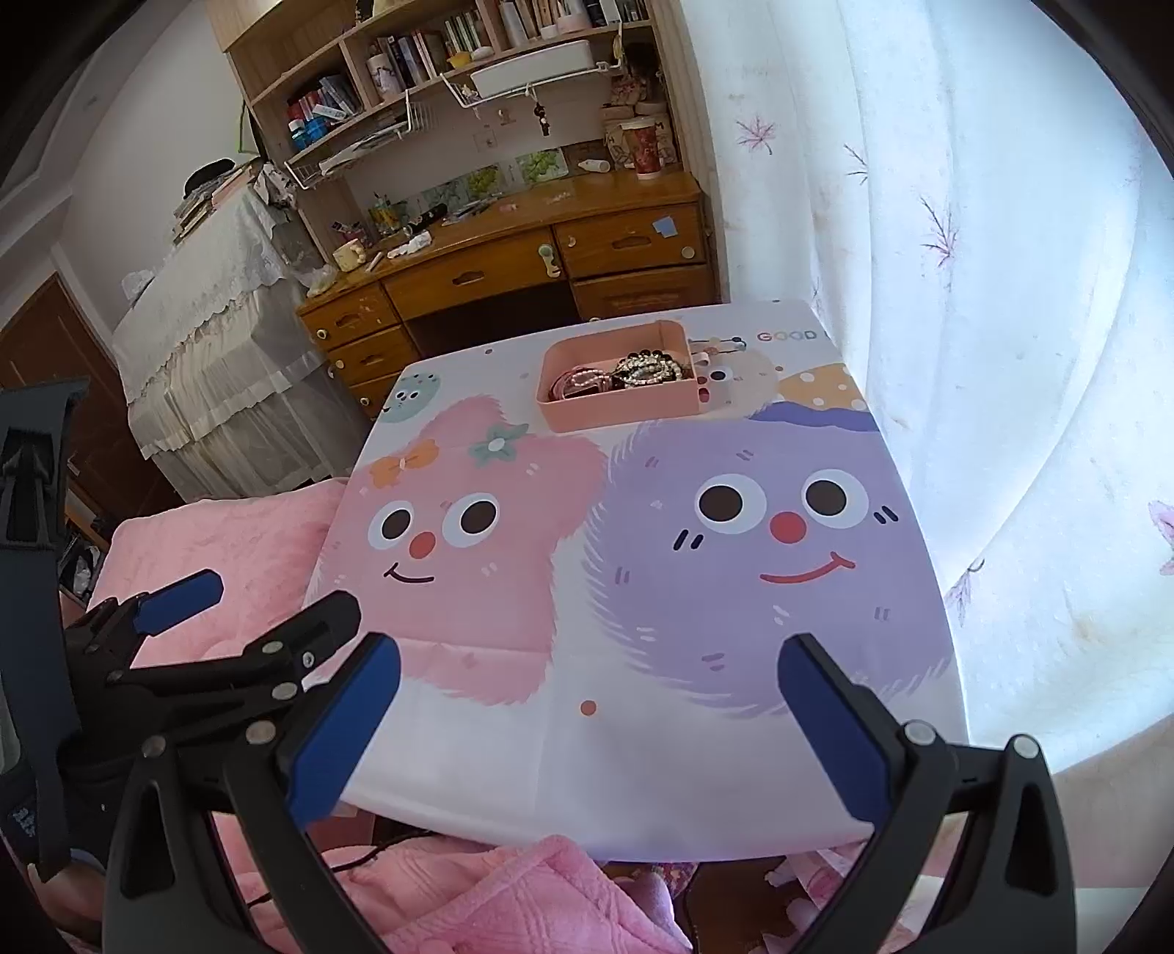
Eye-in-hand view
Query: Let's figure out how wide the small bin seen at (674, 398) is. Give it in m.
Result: 0.185 m
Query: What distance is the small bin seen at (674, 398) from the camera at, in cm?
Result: 46.1 cm
